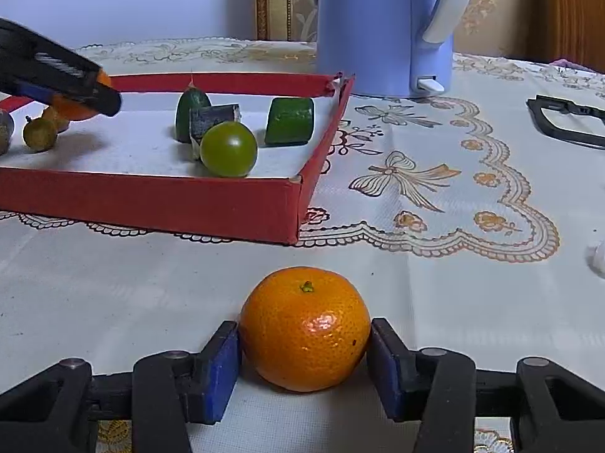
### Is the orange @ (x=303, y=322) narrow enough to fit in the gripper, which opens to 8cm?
Yes

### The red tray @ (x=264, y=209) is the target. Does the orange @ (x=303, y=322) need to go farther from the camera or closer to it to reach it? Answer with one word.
farther

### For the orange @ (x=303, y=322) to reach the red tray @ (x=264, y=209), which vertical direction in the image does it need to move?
up

